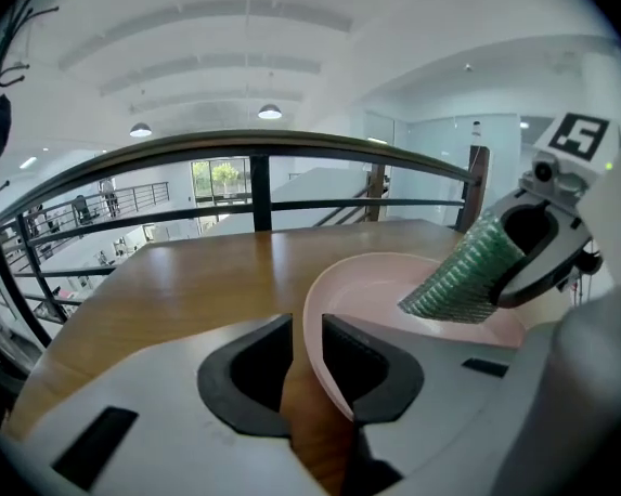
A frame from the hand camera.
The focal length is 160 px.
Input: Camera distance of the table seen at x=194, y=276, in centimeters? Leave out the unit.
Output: 24.8
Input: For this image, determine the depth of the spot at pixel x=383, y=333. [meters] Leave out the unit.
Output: 0.074
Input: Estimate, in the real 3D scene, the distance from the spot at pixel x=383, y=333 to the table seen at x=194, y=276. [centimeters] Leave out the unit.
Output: 29.4
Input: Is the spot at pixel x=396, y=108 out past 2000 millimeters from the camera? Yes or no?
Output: Yes
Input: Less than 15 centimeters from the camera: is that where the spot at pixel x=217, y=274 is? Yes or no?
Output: No
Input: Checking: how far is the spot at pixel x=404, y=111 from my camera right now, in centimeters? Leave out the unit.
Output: 276.3
